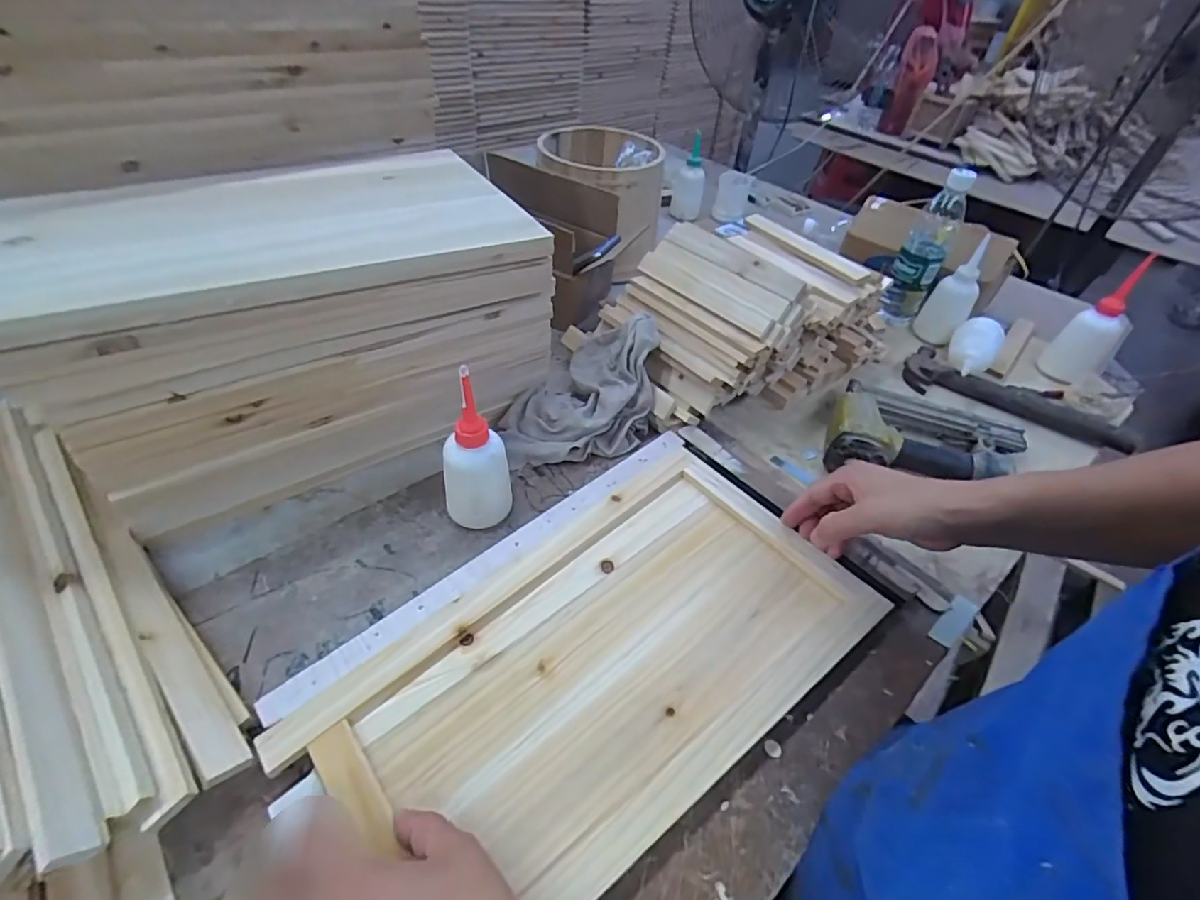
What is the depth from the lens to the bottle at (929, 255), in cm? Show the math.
Edge pixels: (965, 167), (887, 322)
Actual span parallel to the image plane ≈ 26.1 cm
Apparent span = sqrt((965 - 887)^2 + (322 - 167)^2) = 174 px
Focal length ≈ 540 px
Depth = focal length * actual span / apparent span = 540 * 26.1 / 174 = 81.0 cm
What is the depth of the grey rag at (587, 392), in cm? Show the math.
Edge pixels: (497, 424), (659, 342)
Actual span parallel to the image plane ≈ 21.4 cm
Apparent span = sqrt((659 - 497)^2 + (424 - 342)^2) = 182 px
Depth = focal length * actual span / apparent span = 540 * 21.4 / 182 = 63.5 cm
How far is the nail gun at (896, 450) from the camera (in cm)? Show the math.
Edge pixels: (824, 448), (1013, 461)
Actual span parallel to the image plane ≈ 22.2 cm
Apparent span = sqrt((1013 - 824)^2 + (461 - 448)^2) = 189 px
Depth = focal length * actual span / apparent span = 540 * 22.2 / 189 = 63.4 cm
